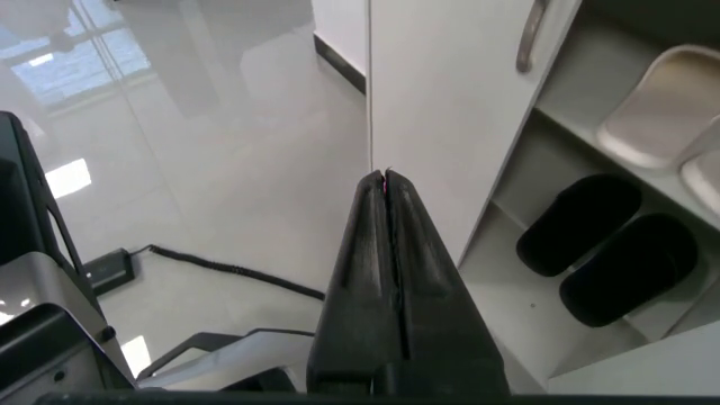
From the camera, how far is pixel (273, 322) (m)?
0.835 m
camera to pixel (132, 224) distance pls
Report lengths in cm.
94.9 cm
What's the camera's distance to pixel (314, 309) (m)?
0.853 m
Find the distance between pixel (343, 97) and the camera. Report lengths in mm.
1205 mm
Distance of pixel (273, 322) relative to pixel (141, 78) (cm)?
94.5 cm
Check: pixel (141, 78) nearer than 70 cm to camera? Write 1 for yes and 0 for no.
0
